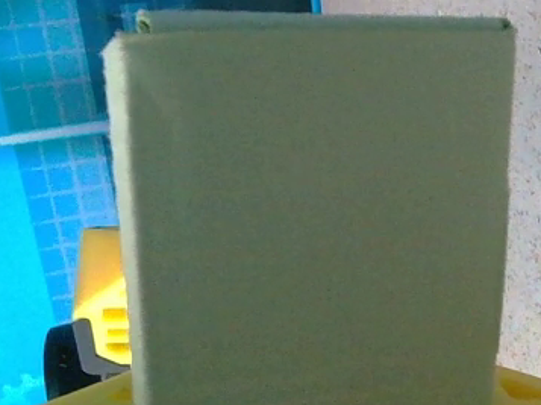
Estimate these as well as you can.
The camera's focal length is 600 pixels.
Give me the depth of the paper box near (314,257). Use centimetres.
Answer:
It's 6.2 centimetres away.
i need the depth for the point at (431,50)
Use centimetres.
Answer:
Its depth is about 5.8 centimetres.
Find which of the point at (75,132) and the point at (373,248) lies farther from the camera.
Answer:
The point at (75,132), I'd say.
